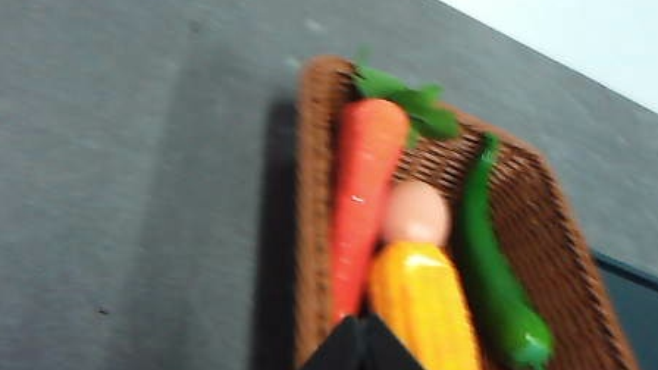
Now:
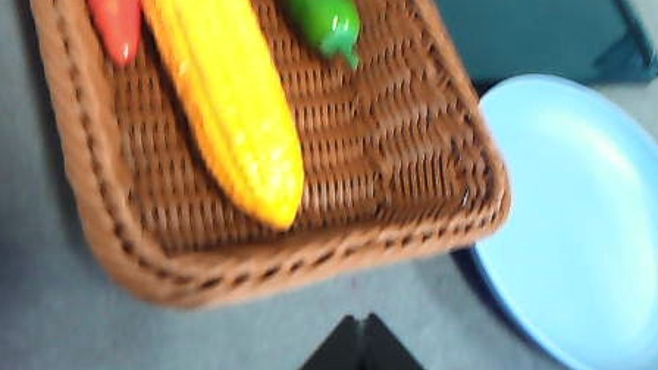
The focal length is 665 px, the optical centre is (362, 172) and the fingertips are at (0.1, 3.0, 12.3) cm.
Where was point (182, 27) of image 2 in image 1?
[405, 303]
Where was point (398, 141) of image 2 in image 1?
out of view
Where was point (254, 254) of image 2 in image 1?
out of view
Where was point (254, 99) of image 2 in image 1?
out of view
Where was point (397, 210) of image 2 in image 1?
out of view
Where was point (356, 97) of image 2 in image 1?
out of view
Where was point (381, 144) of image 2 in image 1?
out of view
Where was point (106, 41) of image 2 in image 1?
[332, 303]
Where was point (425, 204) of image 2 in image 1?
out of view
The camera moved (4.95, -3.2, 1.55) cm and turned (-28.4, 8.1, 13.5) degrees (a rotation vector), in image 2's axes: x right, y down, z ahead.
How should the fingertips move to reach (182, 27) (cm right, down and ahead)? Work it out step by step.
Match in image 1: (405, 303)
Lens distortion: small
Corrected for the turn = (405, 303) rotated by (28.4, -8.1, -13.5) degrees = (300, -35)
Shift in x = 300 - 182 = 118 px
Pixels from centre = 300 - 362 = -62 px
Depth = (focal length * move right - pixels from centre * move ahead) / shift = (665 * 4.95 - (-62) * 1.55) / 118 = (3291.75 - (-96.1)) / 118 = 3387.85 / 118 = 28.7 cm
Right of the camera = (x - centre x) * depth / focal length = (182 - 362) * 28.7 / 665 = -7.8 cm
Down from the camera = (y - centre y) * depth / focal length = (27 - 172) * 28.7 / 665 = -6.3 cm
Offset = (right, down, depth) - fingertips = (-7.8, -6.3, 28.7) - (0.1, 3.0, 12.3) = (-7.9, -9.3, 16.4) cm
If I closed now, would that point be between the fingertips? no
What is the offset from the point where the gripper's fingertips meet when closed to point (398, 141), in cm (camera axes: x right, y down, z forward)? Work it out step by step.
Match in image 1: out of view, so can't triangulate
Depth by eye ~ 35.7 cm
Right of the camera = (x - centre x) * depth / focal length = (398 - 362) * 35.7 / 665 = 1.9 cm
Down from the camera = (y - centre y) * depth / focal length = (141 - 172) * 35.7 / 665 = -1.7 cm
Offset = (right, down, depth) - fingertips = (1.9, -1.7, 35.7) - (0.1, 3.0, 12.3) = (1.8, -4.7, 23.4) cm
If I closed now, would that point be between the fingertips? no
